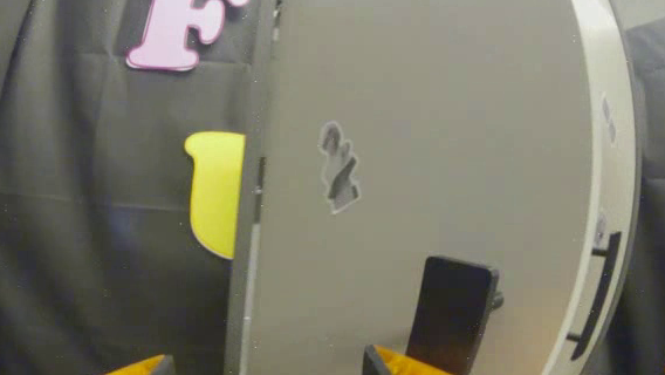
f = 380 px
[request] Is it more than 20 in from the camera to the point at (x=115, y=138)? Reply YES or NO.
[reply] YES
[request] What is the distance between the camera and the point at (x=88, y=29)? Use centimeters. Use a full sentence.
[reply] The z-distance from the camera to the point at (x=88, y=29) is 67.2 cm.
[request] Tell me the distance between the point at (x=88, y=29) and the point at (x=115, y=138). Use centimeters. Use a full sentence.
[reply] The point at (x=88, y=29) and the point at (x=115, y=138) sit about 32.5 cm from each other.
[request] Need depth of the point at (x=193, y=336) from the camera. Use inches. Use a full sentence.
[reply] Seen from the camera, the point at (x=193, y=336) lies at a depth of 29.9 in.
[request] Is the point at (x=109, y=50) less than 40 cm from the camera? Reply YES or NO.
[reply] NO
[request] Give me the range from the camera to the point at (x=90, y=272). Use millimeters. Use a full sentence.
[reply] The point at (x=90, y=272) appears at a camera distance of 688 mm.
